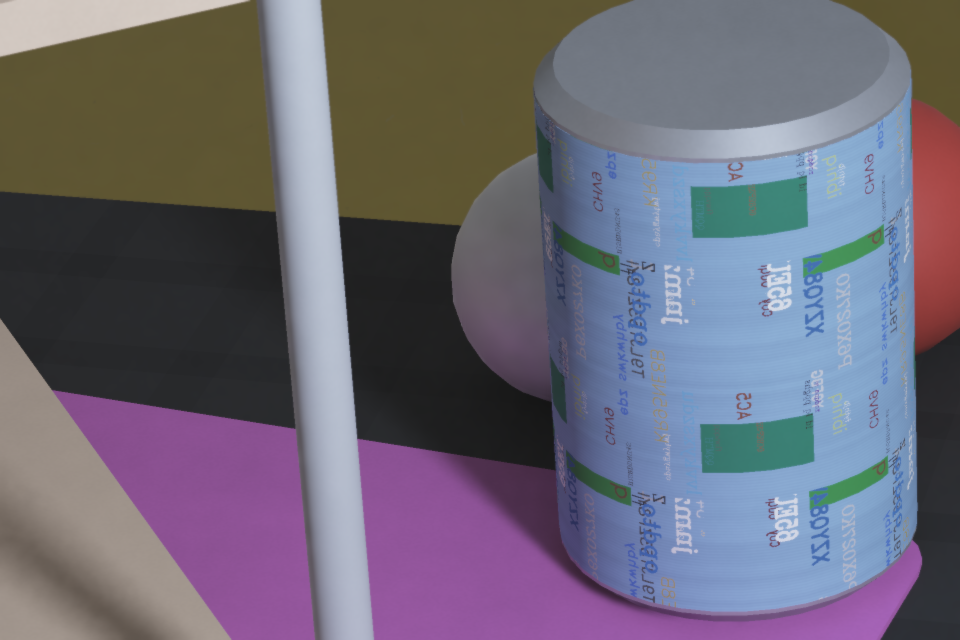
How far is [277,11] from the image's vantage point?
73.2cm

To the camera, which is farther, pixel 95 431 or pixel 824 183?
pixel 95 431

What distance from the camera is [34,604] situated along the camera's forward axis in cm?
88.8

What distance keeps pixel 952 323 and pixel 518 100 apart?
164.7 centimetres

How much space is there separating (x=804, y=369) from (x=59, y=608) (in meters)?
0.159

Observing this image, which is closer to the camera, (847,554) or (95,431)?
(847,554)

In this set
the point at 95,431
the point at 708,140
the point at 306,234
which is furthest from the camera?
the point at 95,431

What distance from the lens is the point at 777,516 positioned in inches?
34.17

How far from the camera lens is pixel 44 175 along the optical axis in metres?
2.548

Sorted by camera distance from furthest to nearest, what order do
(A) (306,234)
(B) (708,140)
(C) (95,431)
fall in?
(C) (95,431) → (B) (708,140) → (A) (306,234)

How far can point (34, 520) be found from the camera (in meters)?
0.918

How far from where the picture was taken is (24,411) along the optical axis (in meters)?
0.959

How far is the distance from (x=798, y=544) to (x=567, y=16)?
6.043ft

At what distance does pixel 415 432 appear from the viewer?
96.2cm

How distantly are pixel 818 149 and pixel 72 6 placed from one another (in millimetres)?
174

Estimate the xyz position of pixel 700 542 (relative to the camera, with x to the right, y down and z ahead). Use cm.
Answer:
(4.4, 4.4, 87.1)

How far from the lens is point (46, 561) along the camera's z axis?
903 millimetres

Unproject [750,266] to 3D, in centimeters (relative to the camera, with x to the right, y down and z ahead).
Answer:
(5.2, -1.0, 84.1)

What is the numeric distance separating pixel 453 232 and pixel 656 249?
0.678ft

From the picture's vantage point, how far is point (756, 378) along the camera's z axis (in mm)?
853

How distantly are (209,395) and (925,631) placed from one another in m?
0.187

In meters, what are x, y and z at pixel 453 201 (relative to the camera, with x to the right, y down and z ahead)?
(-0.015, -0.067, 2.487)

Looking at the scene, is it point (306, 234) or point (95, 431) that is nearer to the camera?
point (306, 234)
